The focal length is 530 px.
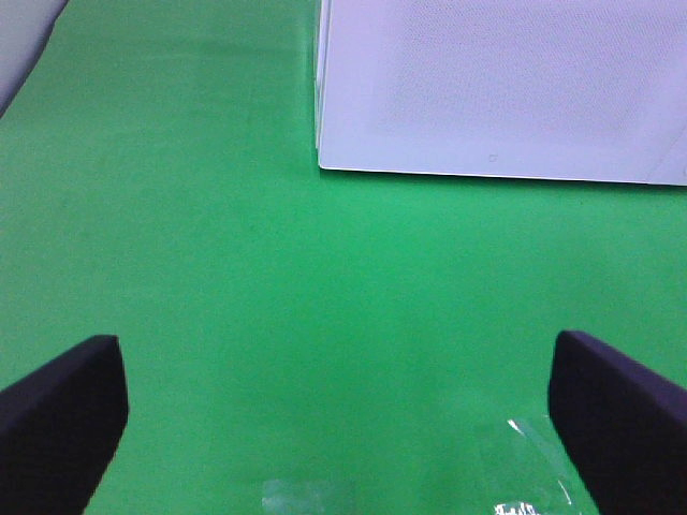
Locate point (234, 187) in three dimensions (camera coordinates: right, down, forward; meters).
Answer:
(-0.102, -0.045, 0.506)

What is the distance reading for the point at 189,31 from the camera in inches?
27.57

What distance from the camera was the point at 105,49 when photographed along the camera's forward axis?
66.2cm

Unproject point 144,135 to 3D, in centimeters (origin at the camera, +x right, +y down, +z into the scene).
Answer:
(-20.5, -10.2, 55.3)

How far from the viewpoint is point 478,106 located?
46.4 centimetres

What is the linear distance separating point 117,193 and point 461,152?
0.322 meters

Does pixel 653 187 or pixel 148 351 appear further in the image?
pixel 653 187

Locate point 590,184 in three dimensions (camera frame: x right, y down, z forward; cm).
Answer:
(24.8, -5.0, 53.0)

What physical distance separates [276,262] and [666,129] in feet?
1.216

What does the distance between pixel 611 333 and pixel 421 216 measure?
181mm

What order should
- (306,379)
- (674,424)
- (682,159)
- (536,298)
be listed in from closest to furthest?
(674,424)
(306,379)
(536,298)
(682,159)

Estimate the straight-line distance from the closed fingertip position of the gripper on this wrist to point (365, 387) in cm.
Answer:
26.5

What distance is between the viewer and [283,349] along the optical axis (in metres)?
0.392

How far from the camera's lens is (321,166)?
508 millimetres

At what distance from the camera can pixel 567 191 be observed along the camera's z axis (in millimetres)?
521

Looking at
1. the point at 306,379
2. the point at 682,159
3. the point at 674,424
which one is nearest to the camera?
the point at 674,424

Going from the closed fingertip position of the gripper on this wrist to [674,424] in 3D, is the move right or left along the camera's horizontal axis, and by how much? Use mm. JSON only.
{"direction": "right", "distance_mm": 51}

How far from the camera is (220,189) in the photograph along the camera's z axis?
0.503 meters

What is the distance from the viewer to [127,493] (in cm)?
32.2

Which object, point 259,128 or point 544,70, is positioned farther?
point 259,128

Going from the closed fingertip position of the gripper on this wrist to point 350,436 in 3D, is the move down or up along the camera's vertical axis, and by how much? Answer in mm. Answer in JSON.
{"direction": "down", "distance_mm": 101}

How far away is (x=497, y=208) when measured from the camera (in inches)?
19.69

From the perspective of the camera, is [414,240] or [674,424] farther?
[414,240]

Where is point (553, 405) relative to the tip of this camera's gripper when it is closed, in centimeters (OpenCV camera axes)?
(4.9, 0.7, 0.2)

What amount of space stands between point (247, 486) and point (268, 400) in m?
0.056

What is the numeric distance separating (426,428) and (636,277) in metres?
0.234

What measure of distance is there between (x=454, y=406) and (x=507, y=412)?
0.118 feet
